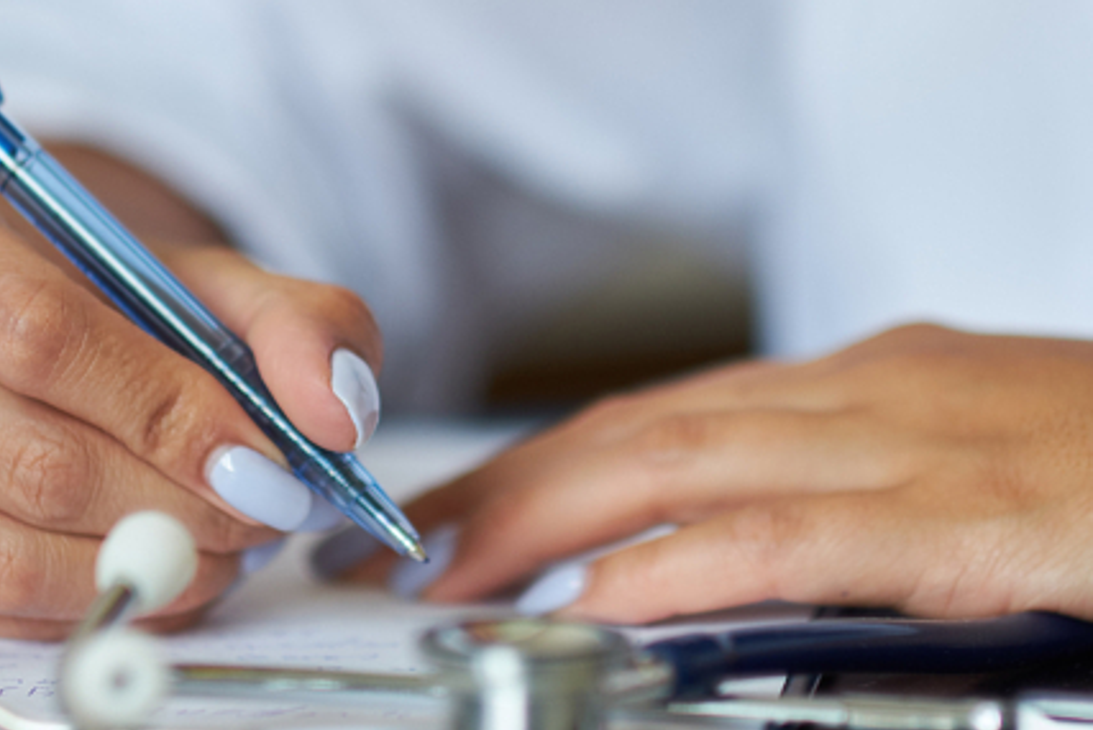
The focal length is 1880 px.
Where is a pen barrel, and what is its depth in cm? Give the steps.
Pixel: (185, 329)
Edges: (16, 160), (405, 528)
Size in pixels = sqrt((405 - 16)^2 + (528 - 160)^2) = 535 px
Real size ≈ 9.1 cm
Distance from the camera = focal length * real size / size in pixels = 1880 * 9.1 / 535 = 32.0 cm
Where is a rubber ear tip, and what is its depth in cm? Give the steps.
Pixel: (113, 680)
Edges: (65, 705), (162, 654)
Size in pixels = sqrt((162 - 65)^2 + (705 - 654)^2) = 110 px
Real size ≈ 1.4 cm
Distance from the camera = focal length * real size / size in pixels = 1880 * 1.4 / 110 = 23.9 cm
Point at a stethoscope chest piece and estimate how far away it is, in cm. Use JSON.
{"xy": [518, 708], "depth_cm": 23.5}
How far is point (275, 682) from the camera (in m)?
0.248
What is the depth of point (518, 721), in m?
0.236
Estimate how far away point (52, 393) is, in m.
0.313
